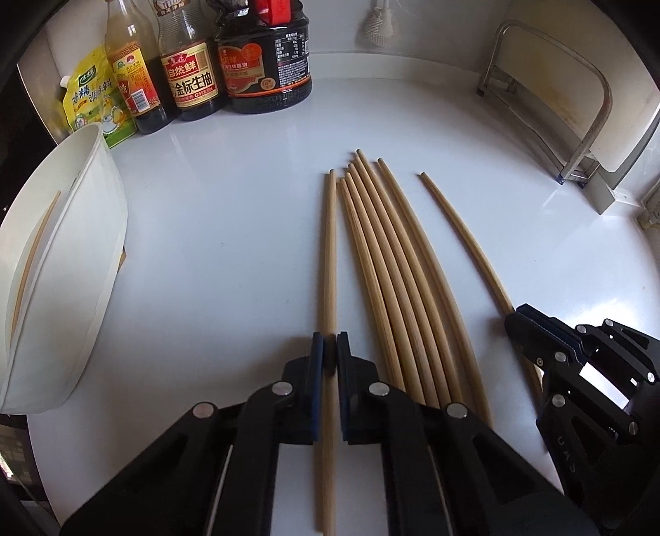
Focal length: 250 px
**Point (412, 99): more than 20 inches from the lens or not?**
no

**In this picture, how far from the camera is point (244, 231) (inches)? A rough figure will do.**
6 inches

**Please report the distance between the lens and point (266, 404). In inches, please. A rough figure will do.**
3 inches

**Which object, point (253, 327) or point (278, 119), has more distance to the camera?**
point (278, 119)

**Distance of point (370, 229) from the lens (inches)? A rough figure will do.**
6 inches

